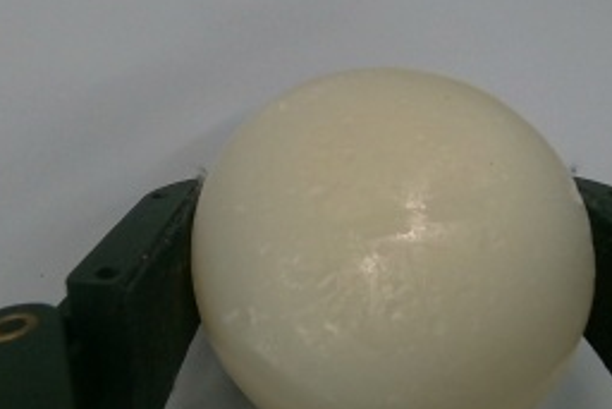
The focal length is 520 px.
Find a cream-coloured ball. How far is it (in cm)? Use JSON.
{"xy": [395, 259], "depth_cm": 7.0}
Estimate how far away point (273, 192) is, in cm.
7.7
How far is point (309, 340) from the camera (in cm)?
6.7
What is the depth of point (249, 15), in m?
0.147
